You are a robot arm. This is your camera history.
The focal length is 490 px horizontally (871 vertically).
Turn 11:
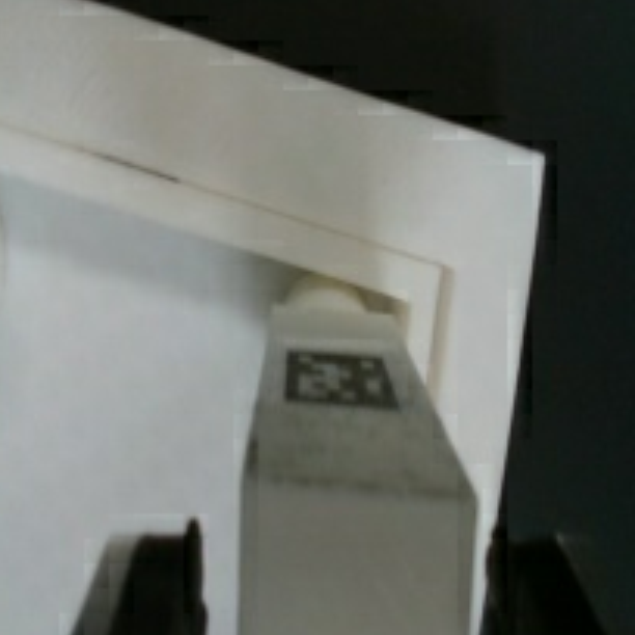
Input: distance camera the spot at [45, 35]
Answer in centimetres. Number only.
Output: 11.8
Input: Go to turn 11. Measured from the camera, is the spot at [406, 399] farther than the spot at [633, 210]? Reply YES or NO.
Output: NO
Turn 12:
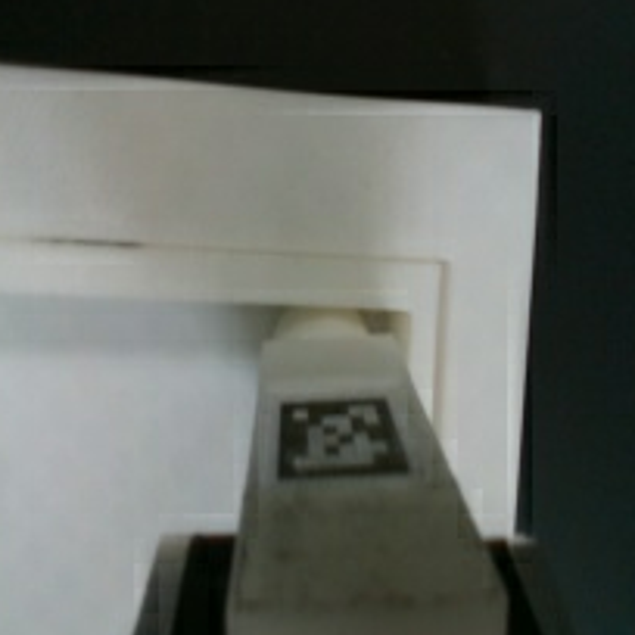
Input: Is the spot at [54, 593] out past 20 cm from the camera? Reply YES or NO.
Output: NO
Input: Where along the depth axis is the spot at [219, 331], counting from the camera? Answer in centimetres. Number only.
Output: 14.2
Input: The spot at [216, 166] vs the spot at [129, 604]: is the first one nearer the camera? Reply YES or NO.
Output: YES
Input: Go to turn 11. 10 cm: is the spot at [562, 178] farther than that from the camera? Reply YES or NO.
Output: YES
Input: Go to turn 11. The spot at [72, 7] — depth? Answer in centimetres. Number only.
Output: 11.7
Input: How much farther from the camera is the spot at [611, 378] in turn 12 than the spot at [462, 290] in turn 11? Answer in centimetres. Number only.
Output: 2.3
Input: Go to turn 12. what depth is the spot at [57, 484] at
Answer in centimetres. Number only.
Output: 14.3
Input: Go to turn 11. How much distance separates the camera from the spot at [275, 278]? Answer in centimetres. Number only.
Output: 15.5
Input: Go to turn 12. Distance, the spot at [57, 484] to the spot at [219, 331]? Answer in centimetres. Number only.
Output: 5.4
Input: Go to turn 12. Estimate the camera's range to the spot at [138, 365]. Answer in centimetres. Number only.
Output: 14.1
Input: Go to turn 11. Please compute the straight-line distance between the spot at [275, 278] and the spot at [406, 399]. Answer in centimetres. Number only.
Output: 7.4
